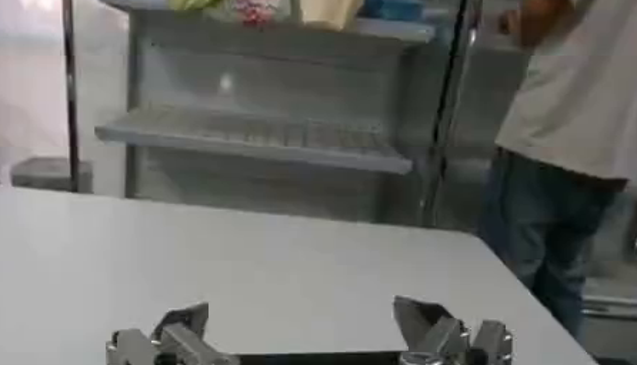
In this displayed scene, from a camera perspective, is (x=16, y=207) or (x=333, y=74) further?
(x=333, y=74)

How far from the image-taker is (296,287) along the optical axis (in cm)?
47.8

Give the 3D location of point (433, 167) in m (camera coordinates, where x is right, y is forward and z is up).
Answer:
(0.297, 1.253, 0.037)

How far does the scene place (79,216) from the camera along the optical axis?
574 millimetres

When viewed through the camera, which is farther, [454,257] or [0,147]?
[0,147]

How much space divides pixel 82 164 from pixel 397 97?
3.345ft

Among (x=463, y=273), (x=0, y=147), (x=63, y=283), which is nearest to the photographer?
(x=63, y=283)

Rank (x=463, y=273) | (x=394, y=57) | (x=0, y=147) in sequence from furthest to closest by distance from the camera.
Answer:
(x=0, y=147), (x=394, y=57), (x=463, y=273)

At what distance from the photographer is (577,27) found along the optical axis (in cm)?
90.7

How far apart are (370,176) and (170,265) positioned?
4.167 ft

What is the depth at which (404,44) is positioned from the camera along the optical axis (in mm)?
1593

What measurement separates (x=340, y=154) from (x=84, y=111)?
2.297ft

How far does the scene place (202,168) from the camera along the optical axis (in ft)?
5.53

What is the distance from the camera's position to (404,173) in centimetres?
149.5

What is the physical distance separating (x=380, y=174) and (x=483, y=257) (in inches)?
43.18

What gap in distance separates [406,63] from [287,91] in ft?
1.33

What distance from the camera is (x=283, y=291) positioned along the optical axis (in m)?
0.47

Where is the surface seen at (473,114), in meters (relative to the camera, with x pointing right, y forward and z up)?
(0.401, 1.264, 0.175)

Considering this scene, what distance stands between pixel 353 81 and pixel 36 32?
48.13 inches

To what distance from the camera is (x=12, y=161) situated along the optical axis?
1908mm

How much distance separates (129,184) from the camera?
5.494ft

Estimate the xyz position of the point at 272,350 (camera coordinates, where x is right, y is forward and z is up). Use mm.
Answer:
(-38, 375, -136)
